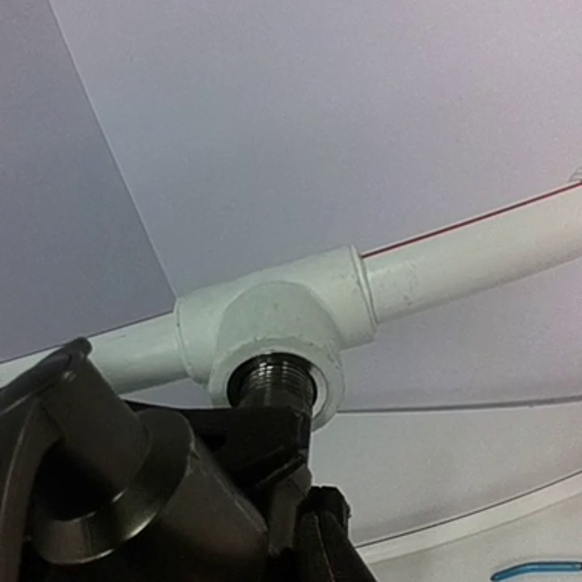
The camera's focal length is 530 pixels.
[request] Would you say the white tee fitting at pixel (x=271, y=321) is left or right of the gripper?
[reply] right
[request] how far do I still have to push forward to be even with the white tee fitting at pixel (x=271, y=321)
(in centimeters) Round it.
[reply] 6 centimeters
